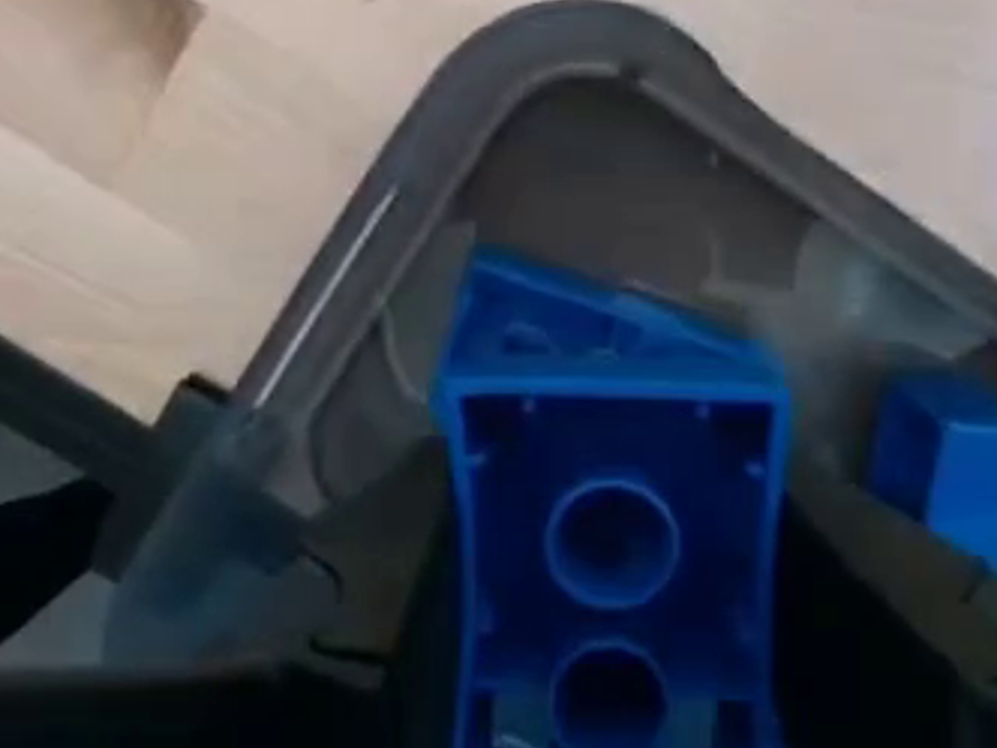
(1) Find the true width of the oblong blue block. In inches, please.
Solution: 0.4
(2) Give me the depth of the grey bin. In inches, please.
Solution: 7.9
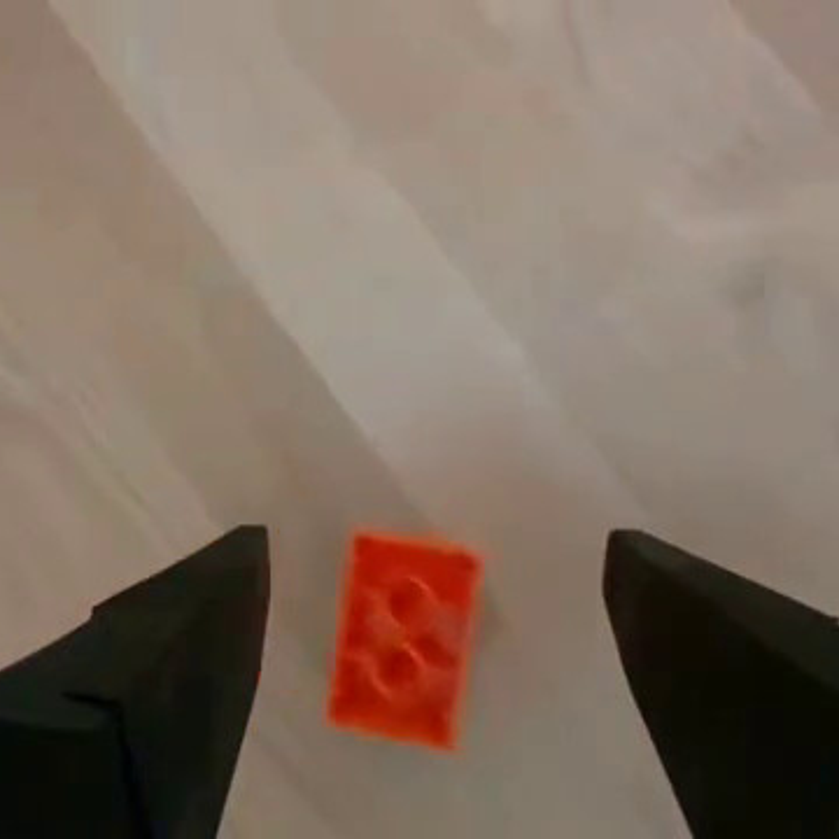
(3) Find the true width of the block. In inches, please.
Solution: 1.2
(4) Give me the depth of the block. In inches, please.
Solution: 6.7
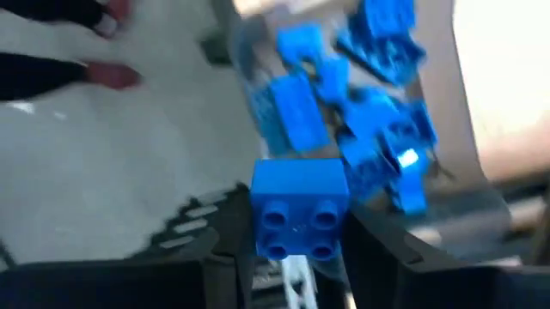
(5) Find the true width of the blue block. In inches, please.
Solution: 1.2
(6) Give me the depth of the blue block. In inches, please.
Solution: 3.5
